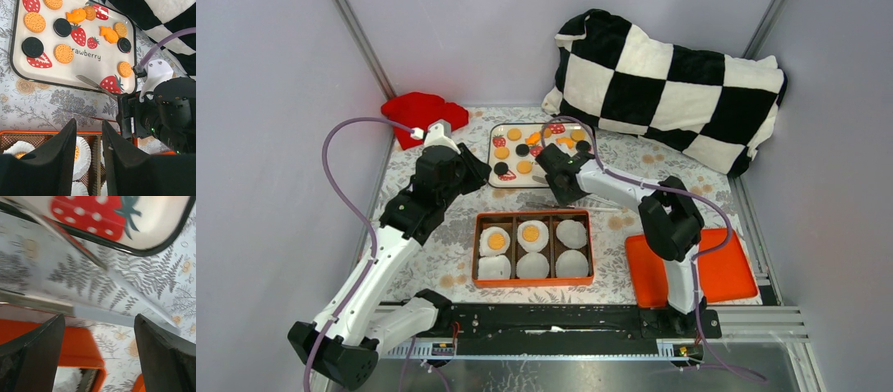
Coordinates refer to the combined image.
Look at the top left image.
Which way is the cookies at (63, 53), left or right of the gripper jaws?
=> left
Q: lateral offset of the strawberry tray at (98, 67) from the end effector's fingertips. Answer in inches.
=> 0.7 right
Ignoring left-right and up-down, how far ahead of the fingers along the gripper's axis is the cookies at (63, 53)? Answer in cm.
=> 28.2
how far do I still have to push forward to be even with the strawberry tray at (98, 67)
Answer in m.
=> 0.298
